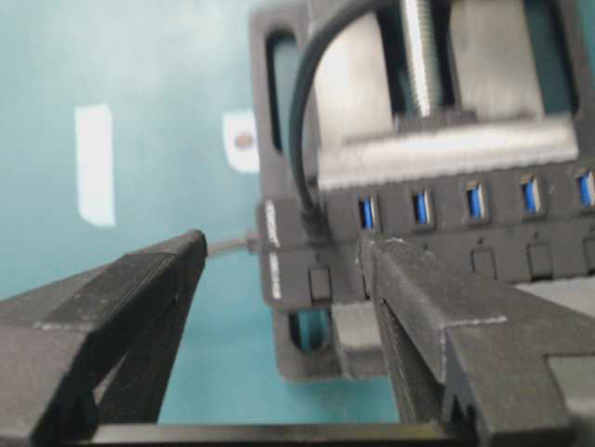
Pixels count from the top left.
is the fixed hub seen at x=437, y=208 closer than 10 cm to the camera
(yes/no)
No.
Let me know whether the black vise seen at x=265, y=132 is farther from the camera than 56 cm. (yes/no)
No.
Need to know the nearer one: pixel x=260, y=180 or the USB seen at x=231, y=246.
The USB seen at x=231, y=246.
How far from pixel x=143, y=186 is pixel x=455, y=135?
About 15.8 cm.
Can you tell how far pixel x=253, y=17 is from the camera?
About 31.2 cm.
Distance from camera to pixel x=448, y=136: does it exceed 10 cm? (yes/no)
Yes.
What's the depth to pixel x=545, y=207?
About 22.8 cm.
